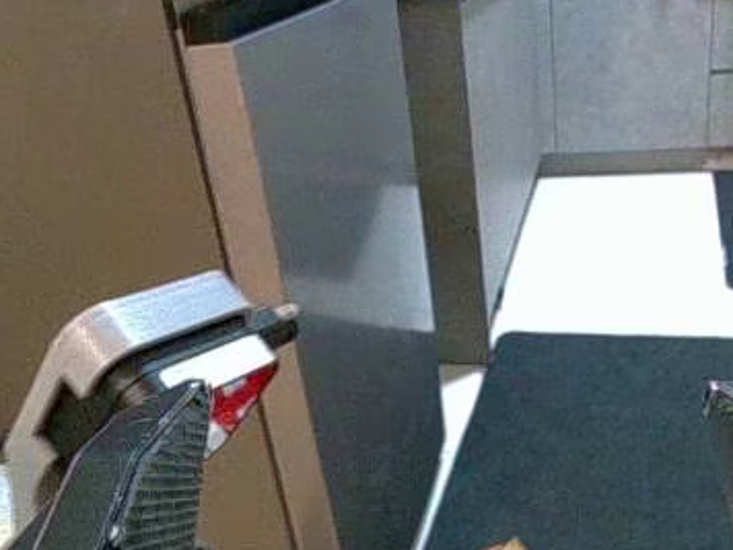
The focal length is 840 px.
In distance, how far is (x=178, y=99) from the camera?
80.4cm

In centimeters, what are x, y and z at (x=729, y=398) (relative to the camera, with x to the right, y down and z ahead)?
(4.5, 1.5, 10.1)

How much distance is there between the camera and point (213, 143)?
2.661 feet

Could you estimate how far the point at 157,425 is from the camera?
3.76 inches

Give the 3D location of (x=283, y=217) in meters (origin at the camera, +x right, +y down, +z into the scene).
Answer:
(-0.085, -0.058, 0.862)

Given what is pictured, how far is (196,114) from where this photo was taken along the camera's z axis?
2.638ft

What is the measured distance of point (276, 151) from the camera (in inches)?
33.64

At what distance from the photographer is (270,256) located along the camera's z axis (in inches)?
33.39

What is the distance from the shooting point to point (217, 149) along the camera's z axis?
0.81m

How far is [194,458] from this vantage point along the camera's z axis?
0.343 ft

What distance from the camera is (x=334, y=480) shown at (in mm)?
986
